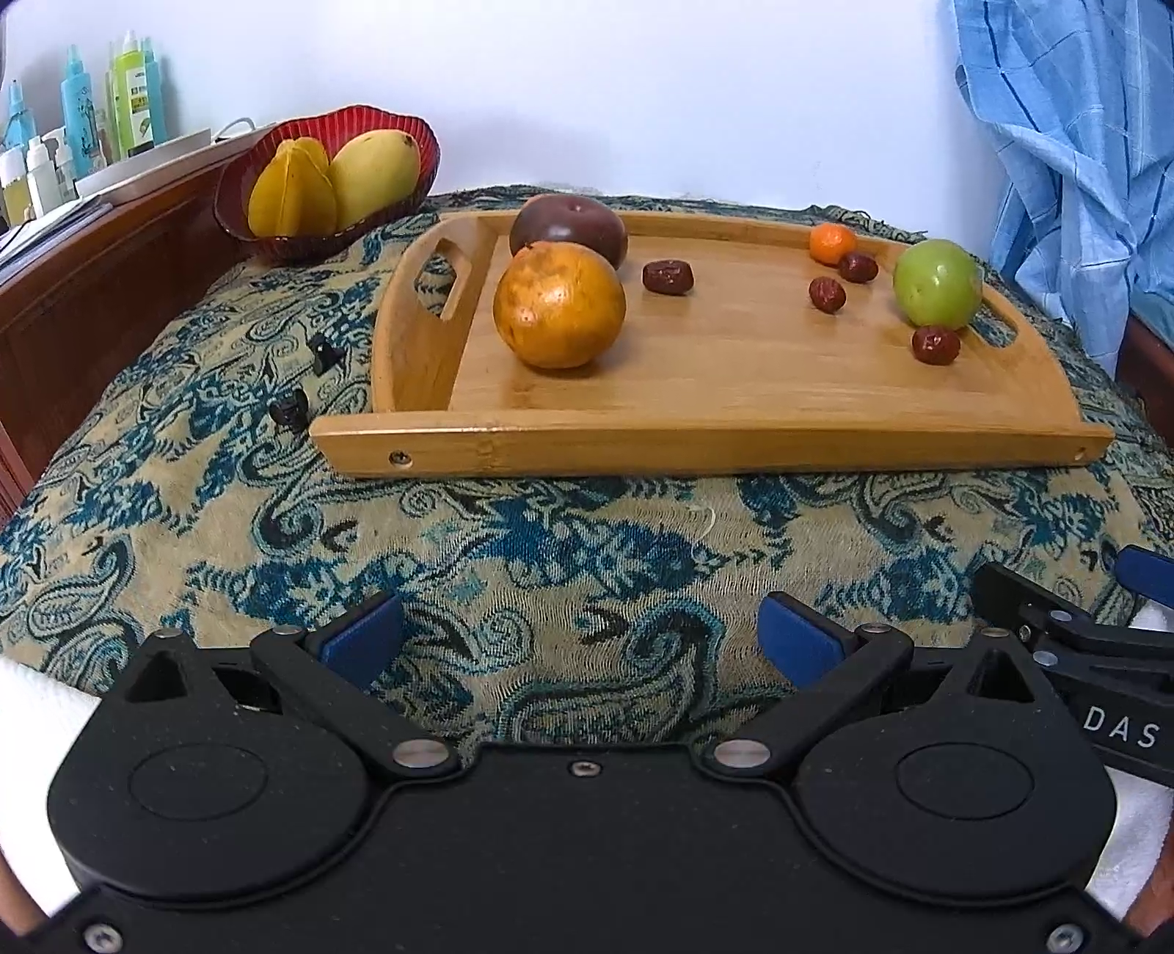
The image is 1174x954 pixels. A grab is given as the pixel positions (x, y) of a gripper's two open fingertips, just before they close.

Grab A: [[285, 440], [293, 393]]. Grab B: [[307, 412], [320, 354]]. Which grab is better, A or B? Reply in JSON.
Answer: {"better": "A", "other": "finger_hits_object"}

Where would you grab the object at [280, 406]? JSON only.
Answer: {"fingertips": [[289, 451], [301, 383]]}

